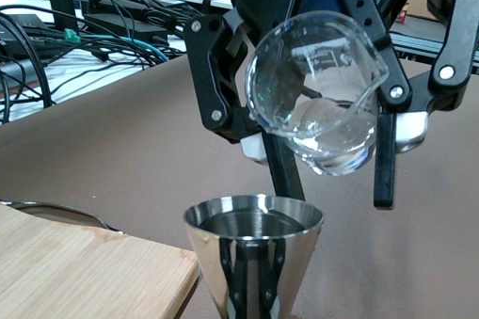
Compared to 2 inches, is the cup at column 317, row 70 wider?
Yep
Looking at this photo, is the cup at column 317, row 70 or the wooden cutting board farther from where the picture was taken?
The wooden cutting board
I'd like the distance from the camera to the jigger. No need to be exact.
Approximately 4 inches
